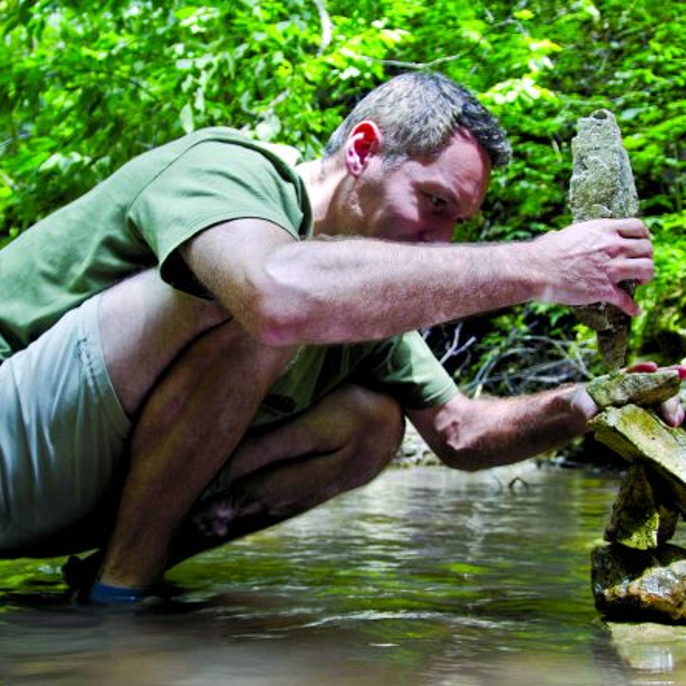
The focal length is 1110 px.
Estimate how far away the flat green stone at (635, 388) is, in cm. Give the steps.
Opposite edges: (586, 386), (683, 381)
Actual size ≈ 19.3 cm
Apparent size = sqrt((683 - 586)^2 + (386 - 381)^2) = 97 px
Distance = focal length * actual size / apparent size = 1110 * 19.3 / 97 = 220.9 cm
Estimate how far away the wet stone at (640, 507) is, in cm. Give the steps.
Opposite edges: (642, 466), (616, 545)
Actual size ≈ 16.7 cm
Apparent size = sqrt((642 - 616)^2 + (545 - 466)^2) = 83 px
Distance = focal length * actual size / apparent size = 1110 * 16.7 / 83 = 223.3 cm
